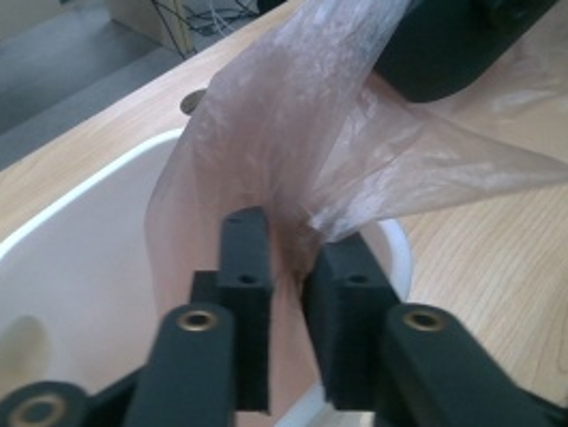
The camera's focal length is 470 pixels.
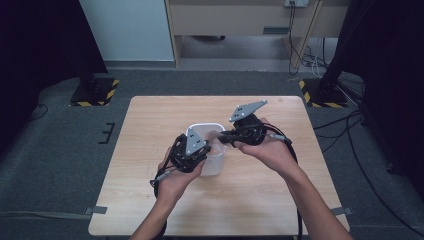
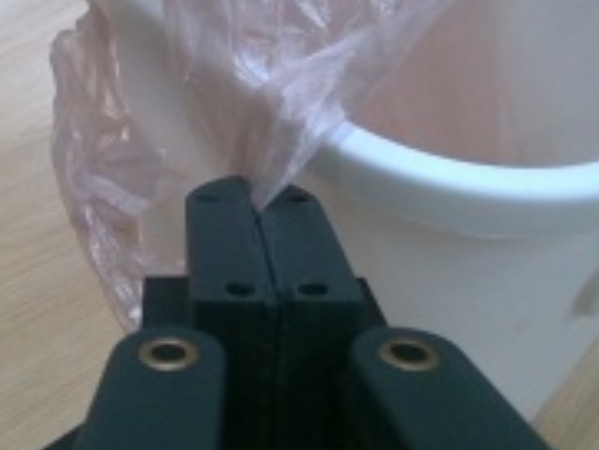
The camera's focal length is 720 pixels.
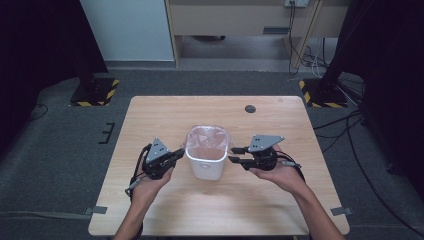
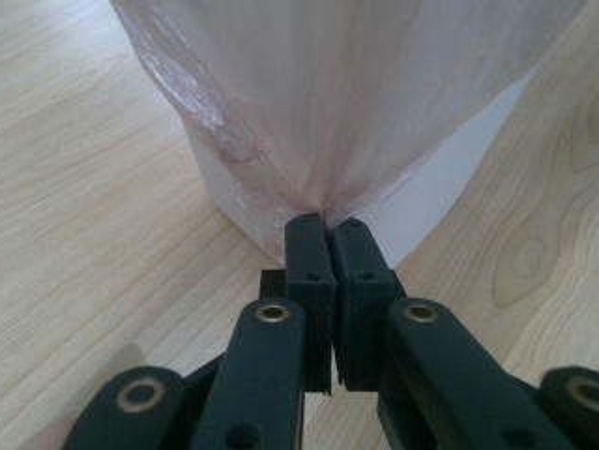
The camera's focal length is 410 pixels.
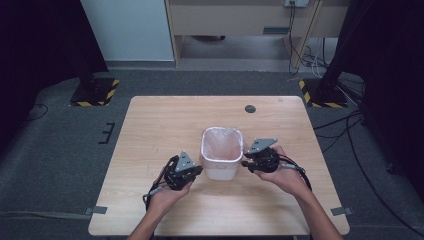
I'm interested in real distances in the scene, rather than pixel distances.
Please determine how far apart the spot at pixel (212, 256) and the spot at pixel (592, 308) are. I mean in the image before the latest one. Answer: 16.8 centimetres
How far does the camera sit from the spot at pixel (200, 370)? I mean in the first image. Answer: 5.9 centimetres
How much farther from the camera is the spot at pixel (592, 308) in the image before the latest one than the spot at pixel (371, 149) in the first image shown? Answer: 8.6 centimetres
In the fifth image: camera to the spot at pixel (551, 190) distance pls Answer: 21.4 centimetres
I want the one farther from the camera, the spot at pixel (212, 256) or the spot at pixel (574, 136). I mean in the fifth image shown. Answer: The spot at pixel (574, 136)
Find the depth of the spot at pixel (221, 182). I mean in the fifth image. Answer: 17.6 centimetres
